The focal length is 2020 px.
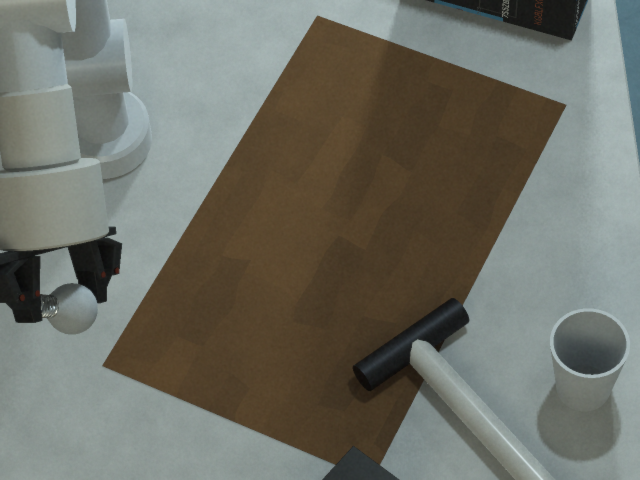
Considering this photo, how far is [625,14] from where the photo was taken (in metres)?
2.928

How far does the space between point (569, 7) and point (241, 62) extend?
1.051 feet

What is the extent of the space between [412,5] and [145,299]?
41.5 cm

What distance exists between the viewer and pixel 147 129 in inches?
74.47

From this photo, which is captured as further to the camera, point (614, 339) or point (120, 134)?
point (120, 134)

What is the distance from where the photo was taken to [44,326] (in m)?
1.818

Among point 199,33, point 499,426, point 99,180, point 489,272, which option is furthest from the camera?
point 199,33

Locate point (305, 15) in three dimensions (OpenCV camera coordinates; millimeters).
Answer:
(-14, -221, 1996)

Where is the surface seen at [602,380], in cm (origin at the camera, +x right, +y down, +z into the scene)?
(23.5, 11.7, 168.7)

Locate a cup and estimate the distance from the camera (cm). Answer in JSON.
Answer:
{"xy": [588, 355], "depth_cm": 175.9}

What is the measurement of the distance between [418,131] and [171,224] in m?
0.251

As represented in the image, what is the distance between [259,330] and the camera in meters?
1.806

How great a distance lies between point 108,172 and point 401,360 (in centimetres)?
34.2

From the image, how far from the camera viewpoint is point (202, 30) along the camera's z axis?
78.41 inches

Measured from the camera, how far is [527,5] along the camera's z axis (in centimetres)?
194.7

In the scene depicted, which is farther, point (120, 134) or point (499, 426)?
point (120, 134)

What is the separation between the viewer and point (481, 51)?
1.964m

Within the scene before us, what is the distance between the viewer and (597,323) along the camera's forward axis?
1.722 meters
